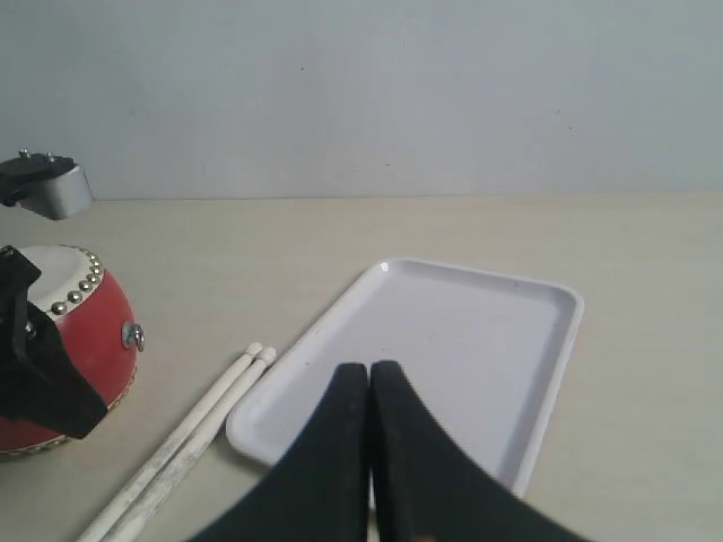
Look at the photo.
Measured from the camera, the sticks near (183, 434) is 37.8 centimetres away.
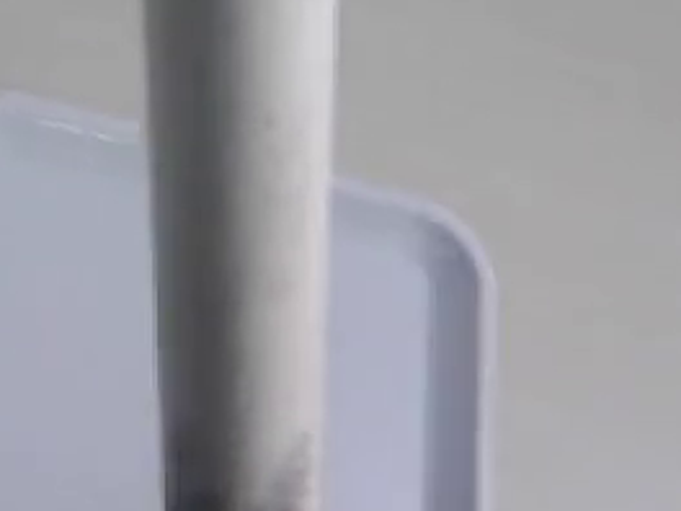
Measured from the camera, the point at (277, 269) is 8.9 centimetres away.
